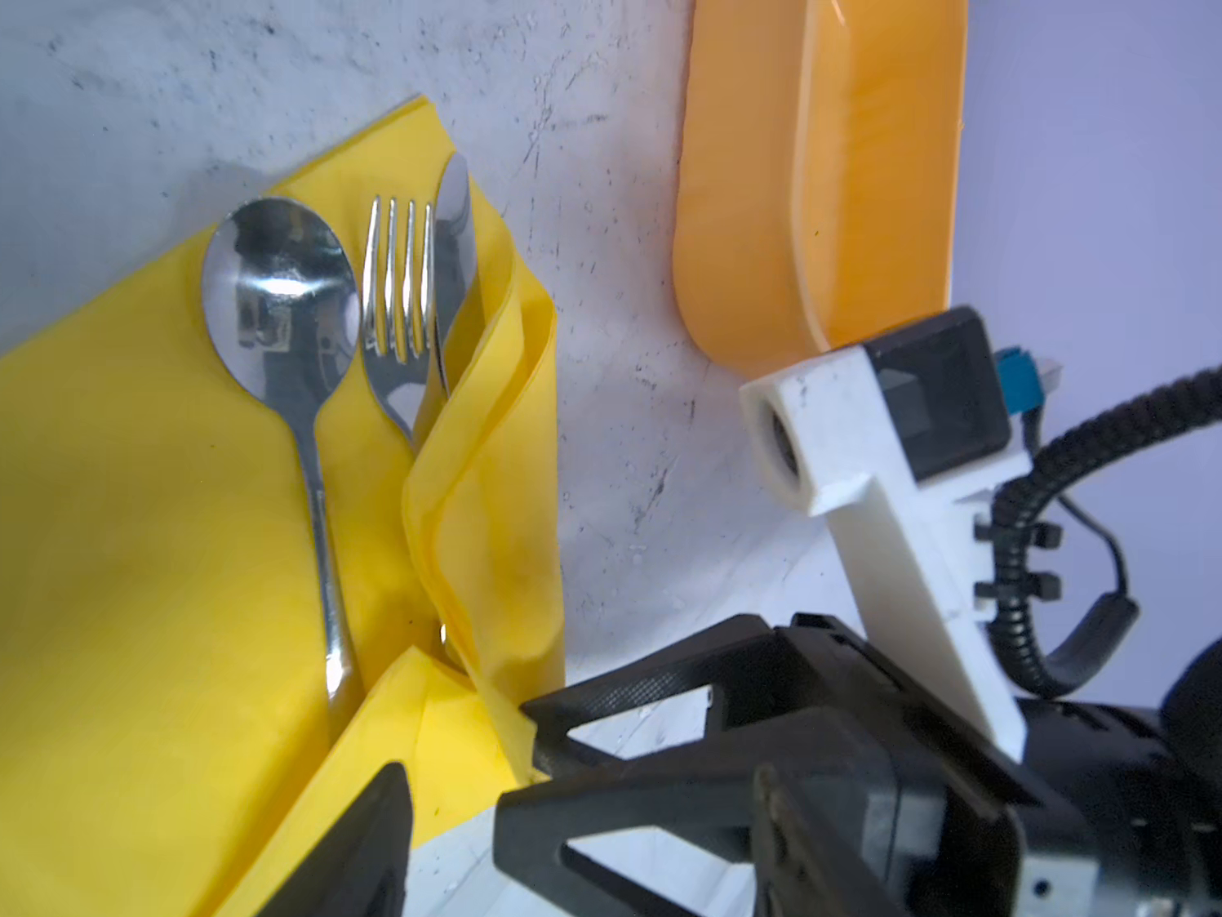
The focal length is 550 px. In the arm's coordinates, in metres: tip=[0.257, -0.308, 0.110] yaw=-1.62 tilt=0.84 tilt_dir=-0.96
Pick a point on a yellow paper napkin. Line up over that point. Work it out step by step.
Yellow paper napkin: at (82, 777)
Spot straight below the gripper: (397, 685)
Offset right in the picture ≈ -0.063 m
Offset up in the picture ≈ -0.007 m
Picture right, in the arm's axes = (cos(yaw), sin(yaw)) = (cos(-1.62), sin(-1.62)) = (-0.049, -0.999)
Picture up, in the arm's axes = (-sin(yaw), cos(yaw)) = (0.999, -0.049)
Move = offset right * picture right + offset up * picture up = -0.063 * (-0.049, -0.999) + (-0.007) * (0.999, -0.049) = (-0.004, 0.063) m
New position = tip + move = (0.257, -0.308) + (-0.004, 0.063) = (0.253, -0.245) m
Distance to move = sqrt((-0.004)^2 + 0.063^2) = 0.063 m
Lined up before moving (within 0.02 m)? 0.063 >= 0.02, so no
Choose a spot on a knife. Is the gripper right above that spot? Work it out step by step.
Knife: at (452, 212)
Spot straight below the gripper: (397, 685)
Offset right in the picture ≈ 0.021 m
Offset up in the picture ≈ 0.130 m
Picture right, in the arm's axes = (cos(yaw), sin(yaw)) = (cos(-1.62), sin(-1.62)) = (-0.049, -0.999)
Picture up, in the arm's axes = (-sin(yaw), cos(yaw)) = (0.999, -0.049)
Move = offset right * picture right + offset up * picture up = 0.021 * (-0.049, -0.999) + 0.130 * (0.999, -0.049) = (0.129, -0.027) m
New position = tip + move = (0.257, -0.308) + (0.129, -0.027) = (0.386, -0.335) m
Distance to move = sqrt(0.129^2 + (-0.027)^2) = 0.132 m
Lined up (within 0.02 m)? 0.132 >= 0.02, so no
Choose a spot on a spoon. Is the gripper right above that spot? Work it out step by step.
Spoon: at (278, 283)
Spot straight below the gripper: (397, 685)
Offset right in the picture ≈ -0.030 m
Offset up in the picture ≈ 0.096 m
Picture right, in the arm's axes = (cos(yaw), sin(yaw)) = (cos(-1.62), sin(-1.62)) = (-0.049, -0.999)
Picture up, in the arm's axes = (-sin(yaw), cos(yaw)) = (0.999, -0.049)
Move = offset right * picture right + offset up * picture up = -0.030 * (-0.049, -0.999) + 0.096 * (0.999, -0.049) = (0.097, 0.025) m
New position = tip + move = (0.257, -0.308) + (0.097, 0.025) = (0.354, -0.283) m
Distance to move = sqrt(0.097^2 + 0.025^2) = 0.100 m
Lined up (within 0.02 m)? 0.100 >= 0.02, so no
